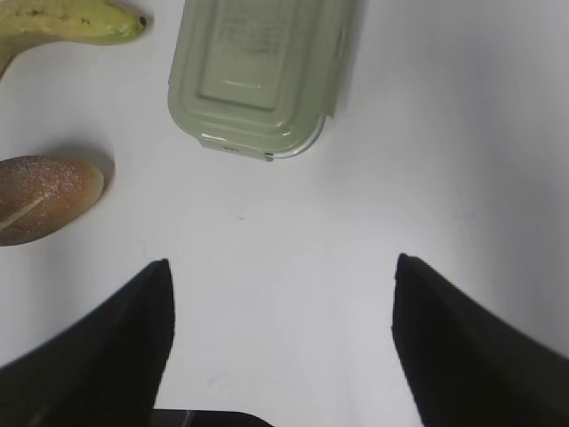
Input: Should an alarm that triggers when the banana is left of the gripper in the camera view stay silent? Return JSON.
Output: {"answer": "no"}
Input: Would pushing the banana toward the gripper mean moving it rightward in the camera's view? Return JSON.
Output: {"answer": "yes"}
